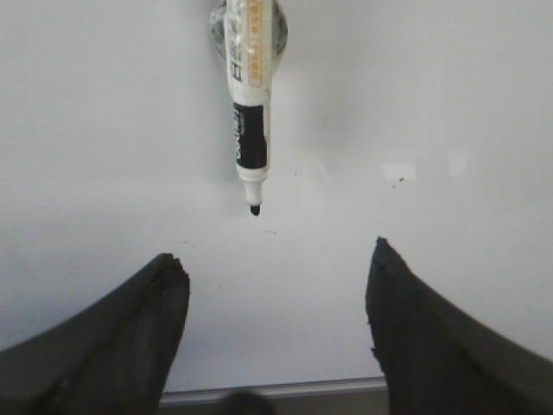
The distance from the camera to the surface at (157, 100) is 19 centimeters.
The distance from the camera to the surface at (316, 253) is 25 centimeters.
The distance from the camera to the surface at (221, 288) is 26 centimeters.
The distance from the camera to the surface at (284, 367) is 32 centimeters.
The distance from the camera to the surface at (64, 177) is 21 centimeters.
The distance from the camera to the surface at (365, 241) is 24 centimeters.
